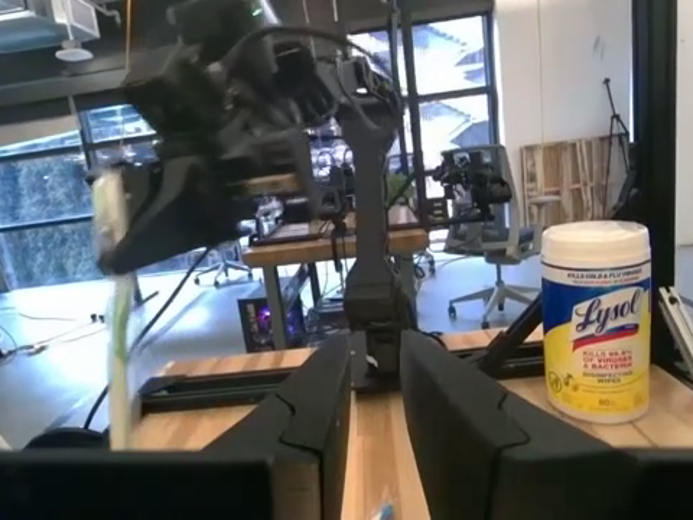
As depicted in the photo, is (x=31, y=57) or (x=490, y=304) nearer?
(x=490, y=304)

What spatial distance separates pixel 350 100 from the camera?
59.4 centimetres

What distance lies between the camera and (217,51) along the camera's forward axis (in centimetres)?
32.7

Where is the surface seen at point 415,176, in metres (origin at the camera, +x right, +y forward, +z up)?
(0.296, 2.034, 0.359)

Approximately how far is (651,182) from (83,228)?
5.255 meters

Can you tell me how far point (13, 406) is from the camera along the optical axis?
8.830 feet

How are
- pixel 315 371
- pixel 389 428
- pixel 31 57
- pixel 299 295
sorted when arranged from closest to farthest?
pixel 315 371, pixel 389 428, pixel 299 295, pixel 31 57

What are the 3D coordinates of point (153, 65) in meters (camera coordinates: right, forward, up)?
(-0.121, 0.290, 0.122)

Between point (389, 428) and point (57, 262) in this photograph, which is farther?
point (57, 262)

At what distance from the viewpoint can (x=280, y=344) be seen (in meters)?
2.046

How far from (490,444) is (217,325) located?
3.767 m

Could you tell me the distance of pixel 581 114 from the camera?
4711mm

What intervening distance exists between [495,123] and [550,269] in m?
4.587

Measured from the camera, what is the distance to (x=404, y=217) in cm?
216.6

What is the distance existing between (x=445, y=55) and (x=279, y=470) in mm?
5026

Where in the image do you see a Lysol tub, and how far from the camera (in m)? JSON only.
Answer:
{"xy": [596, 335], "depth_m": 0.495}

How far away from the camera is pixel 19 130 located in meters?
4.602

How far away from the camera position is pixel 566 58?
15.052ft
